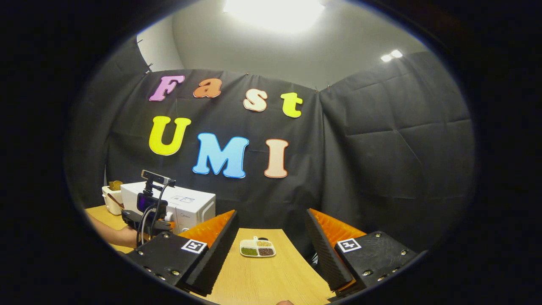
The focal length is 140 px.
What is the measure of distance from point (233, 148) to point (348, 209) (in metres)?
0.861

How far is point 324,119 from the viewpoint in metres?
0.963

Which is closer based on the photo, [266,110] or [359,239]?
[359,239]

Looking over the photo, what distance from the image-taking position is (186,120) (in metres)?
0.856

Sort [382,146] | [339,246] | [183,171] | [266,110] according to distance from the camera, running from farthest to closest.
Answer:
[266,110] > [183,171] > [382,146] > [339,246]

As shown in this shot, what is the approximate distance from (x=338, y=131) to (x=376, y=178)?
43.4 centimetres

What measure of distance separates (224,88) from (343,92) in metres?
0.946

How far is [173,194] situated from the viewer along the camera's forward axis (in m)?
0.471

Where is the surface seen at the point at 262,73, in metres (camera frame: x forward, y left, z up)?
(1.357, 0.108, 1.101)

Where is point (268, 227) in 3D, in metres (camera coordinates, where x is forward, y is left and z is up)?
(0.861, 0.023, -0.588)

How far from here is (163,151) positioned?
30.49 inches

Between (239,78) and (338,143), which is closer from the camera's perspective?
(338,143)

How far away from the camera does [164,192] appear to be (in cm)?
44.9

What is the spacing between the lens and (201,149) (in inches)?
34.14

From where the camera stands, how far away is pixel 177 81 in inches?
34.28

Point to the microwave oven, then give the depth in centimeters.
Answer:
(186,205), 39.3 centimeters

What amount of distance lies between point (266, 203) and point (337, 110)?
2.894 feet

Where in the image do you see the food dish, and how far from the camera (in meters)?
(257, 248), 0.501 meters

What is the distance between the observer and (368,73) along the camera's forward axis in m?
0.578
